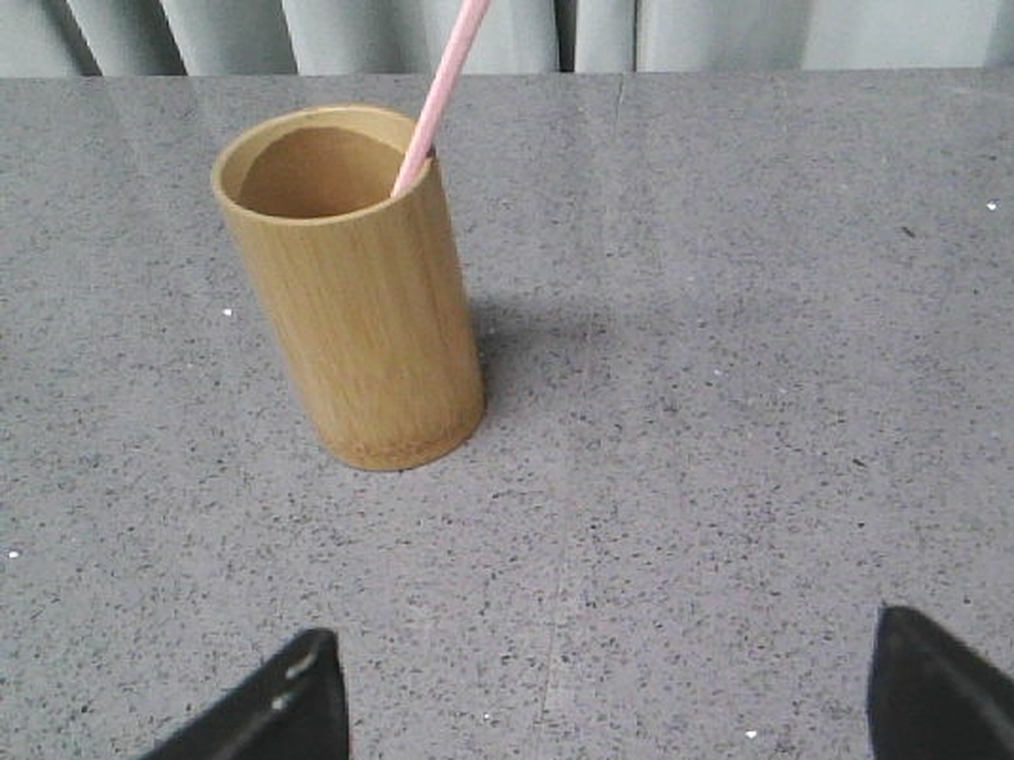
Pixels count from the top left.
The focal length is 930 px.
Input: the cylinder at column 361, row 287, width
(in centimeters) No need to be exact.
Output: about 7 centimeters
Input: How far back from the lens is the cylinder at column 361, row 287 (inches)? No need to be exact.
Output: about 13 inches
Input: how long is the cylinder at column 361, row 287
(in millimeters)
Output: about 149 millimeters
